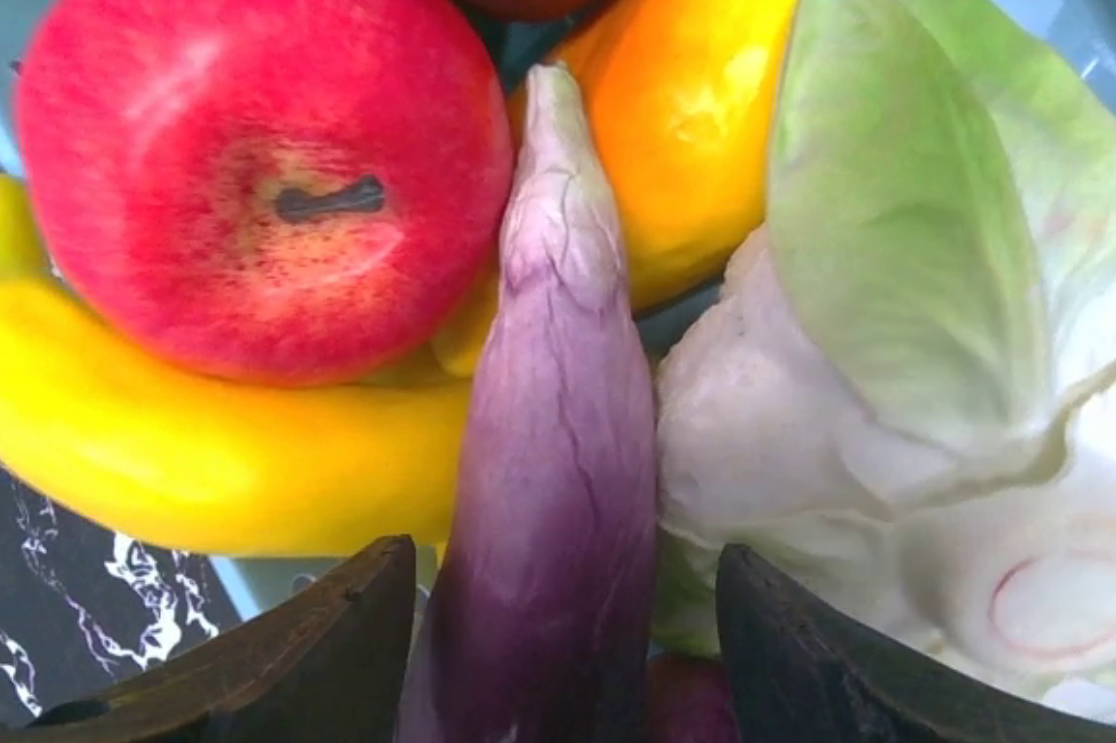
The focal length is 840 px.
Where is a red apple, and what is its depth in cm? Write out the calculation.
Position in the image: (267, 153)
Endpoints: (31, 186), (507, 186)
Size in pixels = 507 − 31 = 476 px
True size ≈ 7.0 cm
Distance = focal length × true size ÷ size in pixels = 840 × 7.0 ÷ 476 = 12.4 cm
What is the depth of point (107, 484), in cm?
14.6
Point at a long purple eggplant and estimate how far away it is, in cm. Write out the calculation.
Position in the image: (519, 722)
Endpoints: (458, 490), (653, 528)
Size in pixels = √((653 − 458)² + (528 − 490)²) = 199 px
True size ≈ 3.3 cm
Distance = focal length × true size ÷ size in pixels = 840 × 3.3 ÷ 199 = 13.9 cm
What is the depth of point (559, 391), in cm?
13.0
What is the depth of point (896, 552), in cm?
12.8
